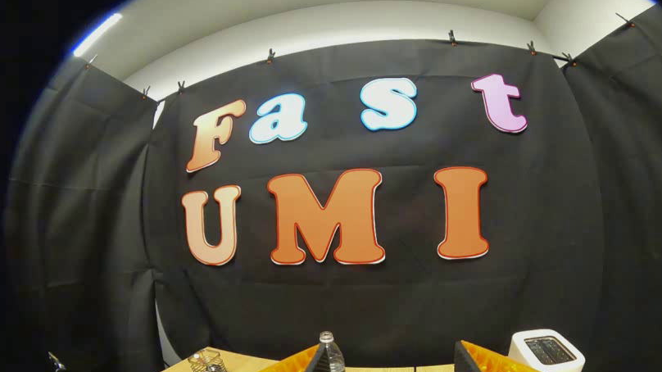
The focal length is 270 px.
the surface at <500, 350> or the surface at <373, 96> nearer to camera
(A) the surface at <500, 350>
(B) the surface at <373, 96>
A
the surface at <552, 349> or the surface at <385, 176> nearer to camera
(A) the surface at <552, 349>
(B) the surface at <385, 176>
A
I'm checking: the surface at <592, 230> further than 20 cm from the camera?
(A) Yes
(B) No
A
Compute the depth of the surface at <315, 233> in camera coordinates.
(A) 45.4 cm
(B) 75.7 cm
B
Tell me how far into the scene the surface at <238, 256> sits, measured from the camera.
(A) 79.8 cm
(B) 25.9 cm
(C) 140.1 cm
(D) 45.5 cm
A
